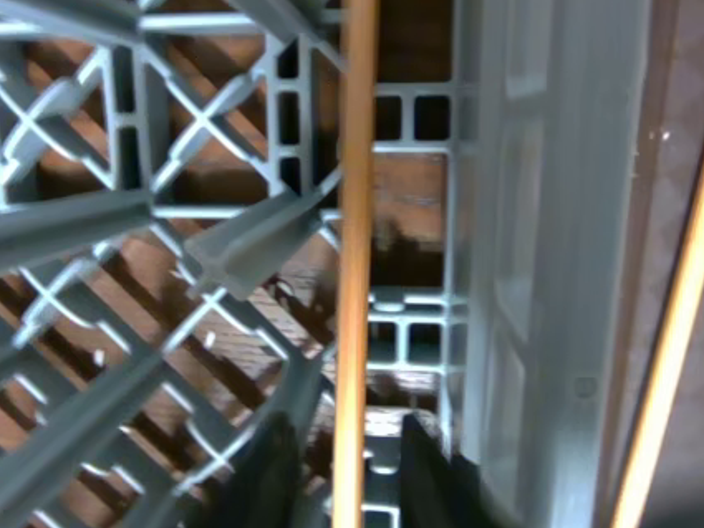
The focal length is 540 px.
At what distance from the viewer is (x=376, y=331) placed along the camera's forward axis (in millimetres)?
169

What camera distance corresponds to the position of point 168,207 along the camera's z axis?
0.16 metres

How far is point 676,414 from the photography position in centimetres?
17.6

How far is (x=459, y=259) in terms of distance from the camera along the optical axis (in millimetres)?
153

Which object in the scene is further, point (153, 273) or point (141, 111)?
point (153, 273)

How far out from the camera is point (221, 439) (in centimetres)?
17.8

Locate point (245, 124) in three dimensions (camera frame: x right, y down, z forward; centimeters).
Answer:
(-3.1, -4.1, 15.6)

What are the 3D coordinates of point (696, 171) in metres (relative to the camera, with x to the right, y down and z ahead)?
(0.100, -0.027, 0.158)

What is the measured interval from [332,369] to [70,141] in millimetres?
106

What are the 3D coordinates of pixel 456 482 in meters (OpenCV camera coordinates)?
(0.013, 0.027, 0.068)

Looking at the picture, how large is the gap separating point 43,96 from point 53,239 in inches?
2.36

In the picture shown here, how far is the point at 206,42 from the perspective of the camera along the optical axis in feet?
0.50

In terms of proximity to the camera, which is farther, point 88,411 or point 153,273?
point 153,273

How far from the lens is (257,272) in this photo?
0.10 m

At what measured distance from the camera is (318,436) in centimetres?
18.5

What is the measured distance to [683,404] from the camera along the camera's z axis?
0.574 feet

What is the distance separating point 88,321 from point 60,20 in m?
0.09

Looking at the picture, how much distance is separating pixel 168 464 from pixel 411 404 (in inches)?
3.63

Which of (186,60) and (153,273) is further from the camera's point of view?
(153,273)

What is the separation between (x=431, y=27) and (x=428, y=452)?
0.391 feet
